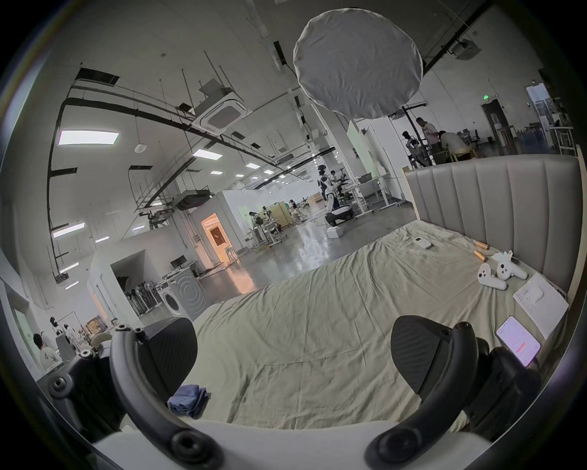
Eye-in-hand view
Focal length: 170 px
Prompt: camera distance: the surface at (262,309) less than the surface at (227,167)? Return a boolean.
Response: true

Prompt: Checking: how far is the surface at (224,295) from my camera right now (m)?
Response: 3.25 m

Prompt: From the camera, how far is the surface at (337,355) (m)?
Response: 0.45 m

Prompt: The surface at (355,158) to the surface at (337,355), how far (m)?
Response: 5.92 m

Prompt: What's the camera's distance to the surface at (332,253) (m)?
Response: 2.68 m

Prompt: Can you tell how much farther the camera is from the surface at (355,158) than from the surface at (408,279) (m)?
Response: 4.62 m

Prompt: Checking: how far is the surface at (332,253) from the surface at (224,295) (m)?
Response: 2.32 m

